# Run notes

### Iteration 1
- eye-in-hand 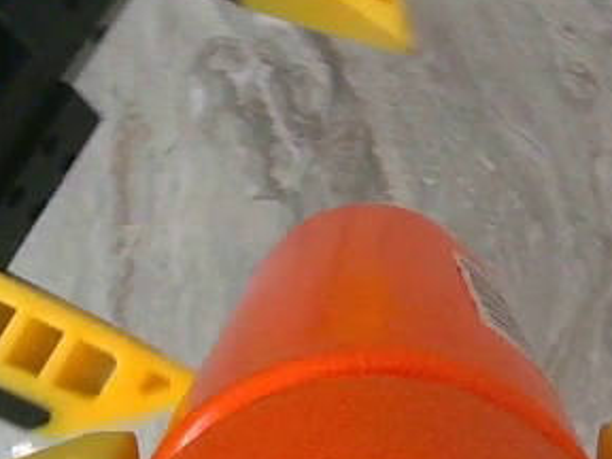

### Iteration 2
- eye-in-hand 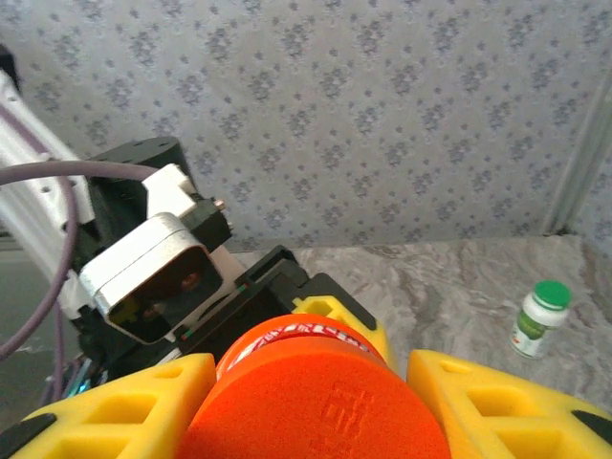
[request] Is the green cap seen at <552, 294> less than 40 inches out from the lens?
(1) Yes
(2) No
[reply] (1)
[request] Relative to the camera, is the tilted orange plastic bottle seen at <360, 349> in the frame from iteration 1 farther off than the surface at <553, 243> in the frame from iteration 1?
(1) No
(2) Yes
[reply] (1)
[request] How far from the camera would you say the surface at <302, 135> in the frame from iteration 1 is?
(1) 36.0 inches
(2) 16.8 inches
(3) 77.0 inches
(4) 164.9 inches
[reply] (2)
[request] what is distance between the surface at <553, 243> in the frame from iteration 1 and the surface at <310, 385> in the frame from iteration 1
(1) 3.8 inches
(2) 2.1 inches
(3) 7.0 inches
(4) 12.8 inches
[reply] (4)
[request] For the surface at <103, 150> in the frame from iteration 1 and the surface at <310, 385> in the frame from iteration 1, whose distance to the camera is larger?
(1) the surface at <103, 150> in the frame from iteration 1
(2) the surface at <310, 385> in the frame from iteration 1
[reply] (1)
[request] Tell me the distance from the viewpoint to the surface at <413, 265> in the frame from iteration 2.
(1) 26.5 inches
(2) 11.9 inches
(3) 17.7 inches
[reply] (1)
